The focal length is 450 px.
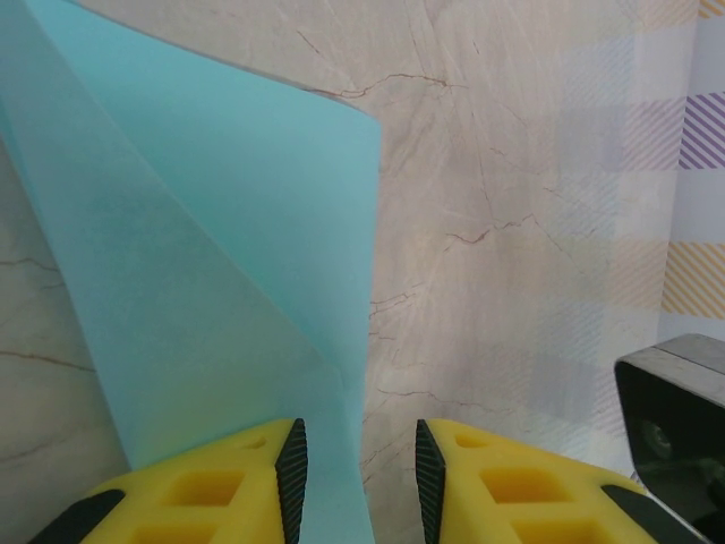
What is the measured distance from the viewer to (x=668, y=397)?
4.06 inches

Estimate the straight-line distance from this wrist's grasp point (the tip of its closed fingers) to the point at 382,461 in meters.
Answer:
0.039

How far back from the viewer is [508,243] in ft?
0.570

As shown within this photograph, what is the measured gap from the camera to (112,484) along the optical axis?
0.212 ft

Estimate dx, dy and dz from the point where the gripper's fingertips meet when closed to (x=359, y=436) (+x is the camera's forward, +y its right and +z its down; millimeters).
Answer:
(25, 0, 8)

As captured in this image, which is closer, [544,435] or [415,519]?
[415,519]

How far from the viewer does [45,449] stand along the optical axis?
0.209ft

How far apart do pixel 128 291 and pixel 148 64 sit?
36 mm

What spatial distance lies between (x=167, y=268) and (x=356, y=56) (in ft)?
0.211

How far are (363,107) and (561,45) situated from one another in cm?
13.8

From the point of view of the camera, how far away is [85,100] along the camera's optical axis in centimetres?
6.3

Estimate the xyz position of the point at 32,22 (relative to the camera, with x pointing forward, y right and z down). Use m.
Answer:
(0.057, -0.042, -0.033)

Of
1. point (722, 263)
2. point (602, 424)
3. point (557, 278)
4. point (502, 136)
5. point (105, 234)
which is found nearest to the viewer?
point (105, 234)

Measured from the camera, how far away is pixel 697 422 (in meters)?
0.097

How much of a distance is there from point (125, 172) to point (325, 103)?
45 millimetres

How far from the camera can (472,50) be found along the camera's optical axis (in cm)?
13.9

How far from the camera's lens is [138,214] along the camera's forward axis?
71 mm

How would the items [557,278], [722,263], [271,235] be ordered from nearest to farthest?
1. [271,235]
2. [557,278]
3. [722,263]

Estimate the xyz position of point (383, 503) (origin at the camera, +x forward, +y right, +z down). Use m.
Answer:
(0.129, 0.008, 0.067)

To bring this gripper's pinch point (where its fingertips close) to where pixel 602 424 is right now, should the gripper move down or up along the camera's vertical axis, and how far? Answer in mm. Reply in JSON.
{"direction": "down", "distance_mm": 80}

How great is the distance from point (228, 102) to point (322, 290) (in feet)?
0.145

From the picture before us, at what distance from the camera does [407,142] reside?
119mm

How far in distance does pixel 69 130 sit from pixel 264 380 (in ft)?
0.185

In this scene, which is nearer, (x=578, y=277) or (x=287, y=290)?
(x=287, y=290)

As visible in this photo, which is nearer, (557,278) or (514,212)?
(514,212)

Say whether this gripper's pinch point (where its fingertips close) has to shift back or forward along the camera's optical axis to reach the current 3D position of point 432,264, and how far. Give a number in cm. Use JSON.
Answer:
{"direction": "forward", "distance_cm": 4.2}

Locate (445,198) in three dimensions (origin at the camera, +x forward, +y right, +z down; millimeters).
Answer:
(137, 27, -23)
